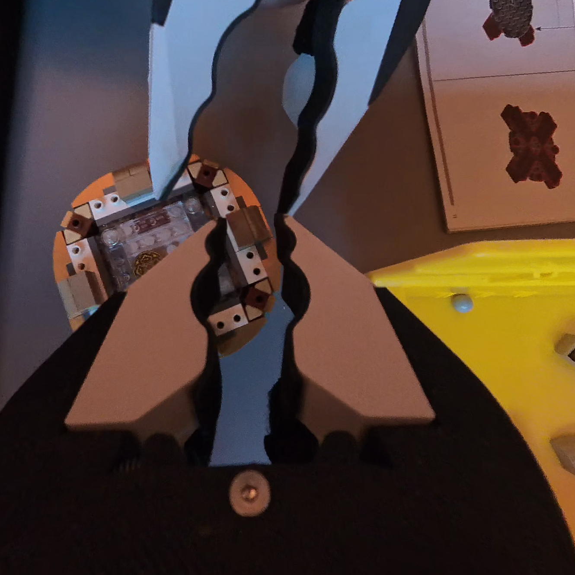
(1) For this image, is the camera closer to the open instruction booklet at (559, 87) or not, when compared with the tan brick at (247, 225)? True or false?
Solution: False.
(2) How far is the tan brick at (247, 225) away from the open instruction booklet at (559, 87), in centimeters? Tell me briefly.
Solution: Around 22.7 cm, point to point.
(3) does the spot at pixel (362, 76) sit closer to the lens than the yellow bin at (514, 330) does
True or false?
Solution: True.
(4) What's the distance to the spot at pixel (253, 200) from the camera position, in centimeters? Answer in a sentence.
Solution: It's roughly 16.1 cm from the lens.
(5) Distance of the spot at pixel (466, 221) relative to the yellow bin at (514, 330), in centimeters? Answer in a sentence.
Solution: I'd say 6.7 cm.
